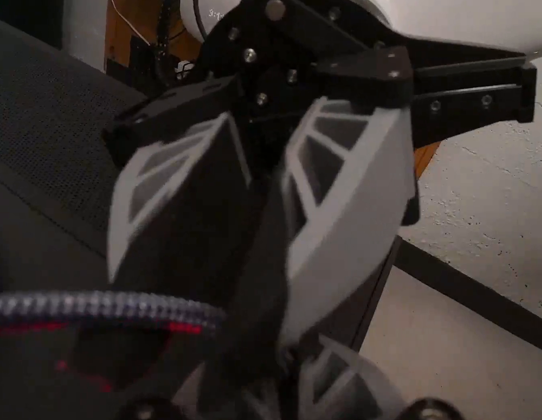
The z-distance from the camera to point (350, 394) is 8 cm.
Point (448, 145) is at a depth of 106 cm.
In this photo, of point (528, 335) and point (89, 121), the more distant one is point (528, 335).
Of point (136, 257) and point (34, 344), the one in front from the camera's view is point (136, 257).
